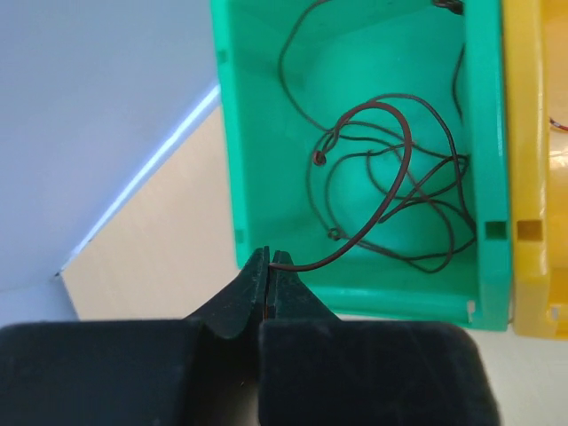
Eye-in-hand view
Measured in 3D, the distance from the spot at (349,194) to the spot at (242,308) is 15 cm.
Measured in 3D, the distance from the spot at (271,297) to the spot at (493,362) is 17 cm.
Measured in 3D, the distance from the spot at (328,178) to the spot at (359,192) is 2 cm.
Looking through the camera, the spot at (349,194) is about 22 cm away.
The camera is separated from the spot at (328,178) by 23 cm.
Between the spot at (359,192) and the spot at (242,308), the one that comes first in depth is the spot at (242,308).
